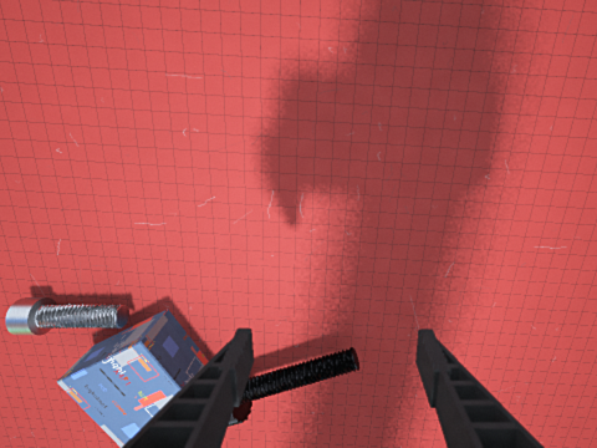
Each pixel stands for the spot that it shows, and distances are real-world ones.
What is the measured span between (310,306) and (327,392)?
7.8 centimetres

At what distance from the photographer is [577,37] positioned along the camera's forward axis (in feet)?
0.570

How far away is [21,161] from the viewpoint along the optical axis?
0.775 ft

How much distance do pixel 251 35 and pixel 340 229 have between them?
0.403 ft

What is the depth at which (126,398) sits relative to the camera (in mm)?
243

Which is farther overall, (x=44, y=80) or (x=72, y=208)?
(x=72, y=208)

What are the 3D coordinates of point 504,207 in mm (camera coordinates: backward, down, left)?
(-208, -11, -131)

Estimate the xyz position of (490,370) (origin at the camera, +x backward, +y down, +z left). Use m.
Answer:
(-0.249, 0.111, -0.146)

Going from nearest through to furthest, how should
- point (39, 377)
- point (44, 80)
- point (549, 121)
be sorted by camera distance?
point (549, 121) → point (44, 80) → point (39, 377)

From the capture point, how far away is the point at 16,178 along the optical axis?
241 millimetres

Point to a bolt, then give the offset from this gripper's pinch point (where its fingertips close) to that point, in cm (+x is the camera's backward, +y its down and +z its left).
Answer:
(61,316), offset (-10.1, 0.9, 17.0)

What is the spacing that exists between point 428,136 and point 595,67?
0.097m

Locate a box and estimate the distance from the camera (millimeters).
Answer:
(133,375), 236 millimeters

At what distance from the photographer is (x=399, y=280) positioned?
233 millimetres

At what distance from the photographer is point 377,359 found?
0.256 m

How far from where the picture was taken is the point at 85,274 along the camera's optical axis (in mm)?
259

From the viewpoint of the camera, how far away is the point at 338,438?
28.6 cm

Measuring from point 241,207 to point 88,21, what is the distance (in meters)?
0.128
